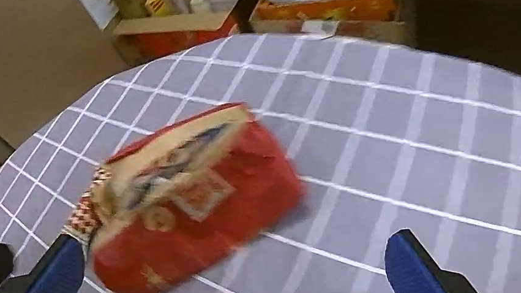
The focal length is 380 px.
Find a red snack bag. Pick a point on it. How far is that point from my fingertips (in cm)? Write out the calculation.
Where the fingertips would meet: pixel (238, 233), depth ≈ 12.9 cm
Red snack bag: pixel (194, 192), depth ≈ 18.9 cm
Forward = object depth - fingertip depth = 18.9 - 12.9 = 6.0 cm
Right of the fingertips ≈ -2.2 cm
Down from the fingertips ≈ -0.5 cm
Total distance = sqrt(forward^2 + right^2 + down^2) = sqrt(6.0^2 + (-2.2)^2 + (-0.5)^2) = 6.4 cm
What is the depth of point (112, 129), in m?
0.30
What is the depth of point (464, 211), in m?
0.17
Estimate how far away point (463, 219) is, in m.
0.17
